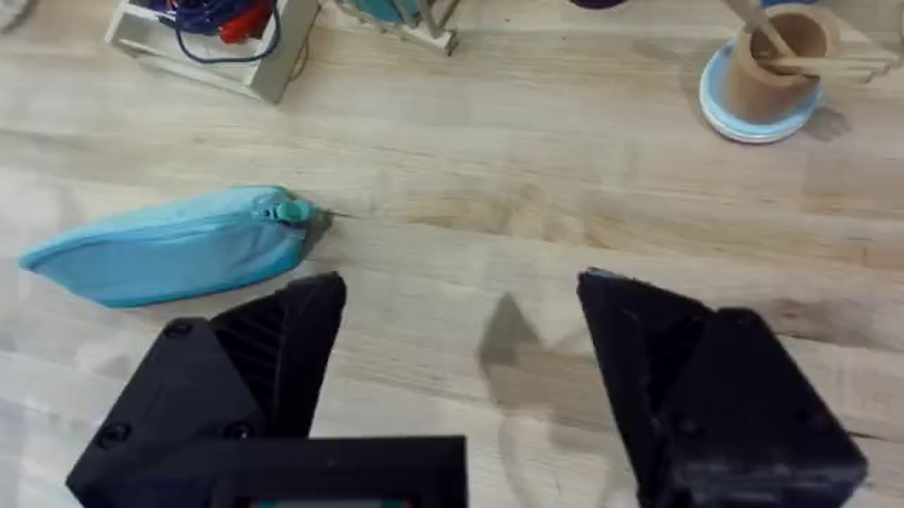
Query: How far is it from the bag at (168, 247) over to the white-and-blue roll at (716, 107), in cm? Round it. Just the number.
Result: 43
